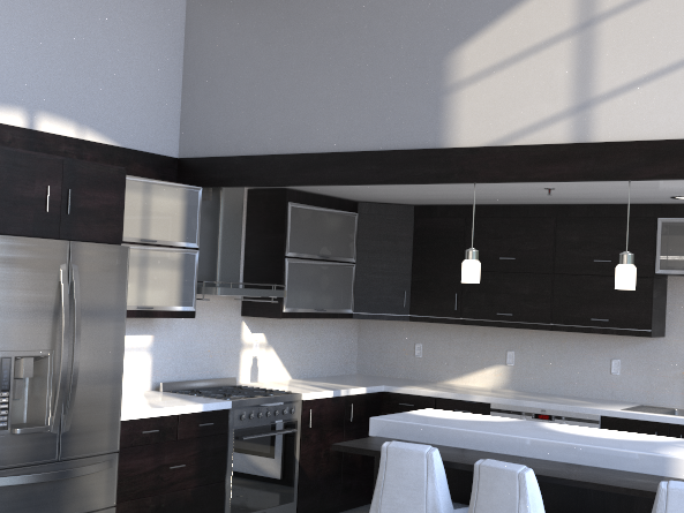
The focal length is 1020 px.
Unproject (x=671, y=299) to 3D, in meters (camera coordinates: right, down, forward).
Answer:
(2.33, 0.30, 7.19)

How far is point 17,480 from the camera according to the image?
4793mm

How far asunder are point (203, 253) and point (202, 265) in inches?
3.3

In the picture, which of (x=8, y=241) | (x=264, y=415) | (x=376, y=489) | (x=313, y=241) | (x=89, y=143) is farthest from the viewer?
(x=313, y=241)

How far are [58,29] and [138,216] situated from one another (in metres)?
1.15

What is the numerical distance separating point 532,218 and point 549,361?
1.10 metres

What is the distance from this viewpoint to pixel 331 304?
7.62m

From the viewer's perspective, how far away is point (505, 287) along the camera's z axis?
7.53m

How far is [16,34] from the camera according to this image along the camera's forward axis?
560 cm

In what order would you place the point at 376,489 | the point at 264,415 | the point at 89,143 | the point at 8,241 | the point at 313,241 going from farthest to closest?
1. the point at 313,241
2. the point at 264,415
3. the point at 89,143
4. the point at 8,241
5. the point at 376,489

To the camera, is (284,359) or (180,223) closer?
(180,223)

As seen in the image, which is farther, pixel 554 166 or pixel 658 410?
pixel 658 410

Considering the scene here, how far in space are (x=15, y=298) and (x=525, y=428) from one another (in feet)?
8.26

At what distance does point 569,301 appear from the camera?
7260 millimetres

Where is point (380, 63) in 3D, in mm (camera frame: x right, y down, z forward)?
(219, -1104, 5881)

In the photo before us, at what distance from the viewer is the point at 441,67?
5.66m

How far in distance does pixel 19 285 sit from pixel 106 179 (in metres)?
0.81

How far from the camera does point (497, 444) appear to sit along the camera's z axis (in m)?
4.73

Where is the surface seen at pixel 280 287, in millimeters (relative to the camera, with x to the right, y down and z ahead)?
(-425, 217, 7109)

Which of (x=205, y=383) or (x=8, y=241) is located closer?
(x=8, y=241)

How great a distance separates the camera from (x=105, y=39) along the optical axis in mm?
6146

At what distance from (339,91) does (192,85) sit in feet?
3.81

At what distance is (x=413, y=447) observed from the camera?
14.4 ft
